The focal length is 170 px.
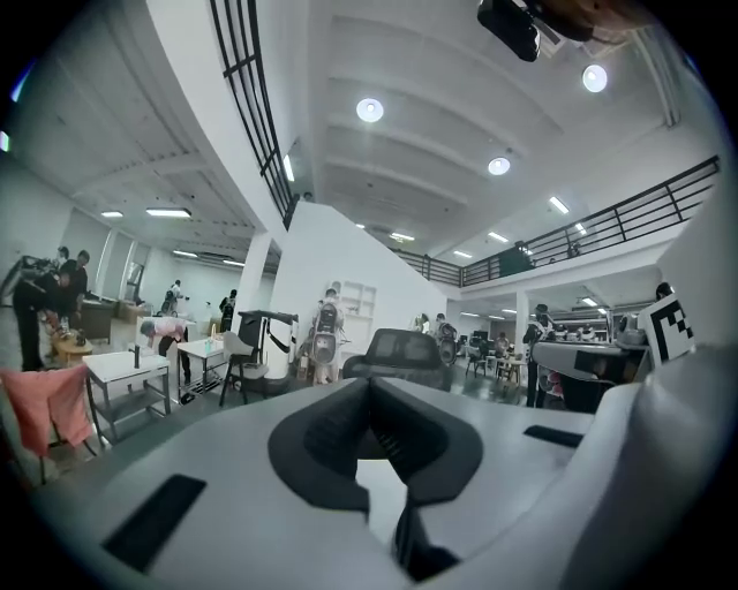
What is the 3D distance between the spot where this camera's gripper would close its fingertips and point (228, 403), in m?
2.298

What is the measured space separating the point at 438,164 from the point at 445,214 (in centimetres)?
242.1

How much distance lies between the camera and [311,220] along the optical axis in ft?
12.500

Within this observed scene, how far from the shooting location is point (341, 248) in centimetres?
381.2

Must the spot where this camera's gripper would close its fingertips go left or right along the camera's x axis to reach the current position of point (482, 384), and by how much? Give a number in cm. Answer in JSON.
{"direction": "right", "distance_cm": 282.5}

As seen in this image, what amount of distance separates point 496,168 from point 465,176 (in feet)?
6.870

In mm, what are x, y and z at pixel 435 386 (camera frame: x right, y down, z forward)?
(326, 454, 735)

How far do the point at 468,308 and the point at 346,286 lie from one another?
15.378 ft

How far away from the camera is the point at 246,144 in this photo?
1418 mm

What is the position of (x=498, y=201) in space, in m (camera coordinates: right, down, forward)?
(4.909, -3.327, 5.159)

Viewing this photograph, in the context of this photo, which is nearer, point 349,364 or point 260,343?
point 349,364

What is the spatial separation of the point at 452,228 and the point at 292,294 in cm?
702.7

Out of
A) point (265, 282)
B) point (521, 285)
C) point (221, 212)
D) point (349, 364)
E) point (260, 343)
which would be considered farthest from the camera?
point (265, 282)

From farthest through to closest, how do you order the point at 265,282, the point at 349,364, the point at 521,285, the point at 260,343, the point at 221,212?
the point at 265,282 > the point at 521,285 > the point at 221,212 > the point at 260,343 > the point at 349,364

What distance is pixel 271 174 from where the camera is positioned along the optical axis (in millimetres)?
2550

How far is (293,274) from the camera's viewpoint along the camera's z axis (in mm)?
3519

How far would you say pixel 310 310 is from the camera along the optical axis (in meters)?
3.413

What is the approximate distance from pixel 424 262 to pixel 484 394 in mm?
4526

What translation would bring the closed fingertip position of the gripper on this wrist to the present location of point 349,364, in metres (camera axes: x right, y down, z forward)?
(-0.081, 0.283, 0.645)

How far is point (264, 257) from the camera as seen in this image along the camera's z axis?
277.9 cm

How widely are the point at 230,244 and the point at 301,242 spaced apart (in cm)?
248.7

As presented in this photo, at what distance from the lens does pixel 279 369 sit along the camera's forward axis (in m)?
2.035

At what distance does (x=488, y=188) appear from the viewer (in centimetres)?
515.6

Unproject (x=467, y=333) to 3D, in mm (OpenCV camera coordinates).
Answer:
(3532, 1501, 5518)

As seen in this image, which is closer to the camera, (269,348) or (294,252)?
(269,348)

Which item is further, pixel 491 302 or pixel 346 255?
pixel 491 302

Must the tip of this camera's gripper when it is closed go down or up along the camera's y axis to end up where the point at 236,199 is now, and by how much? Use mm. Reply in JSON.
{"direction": "up", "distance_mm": 1213}
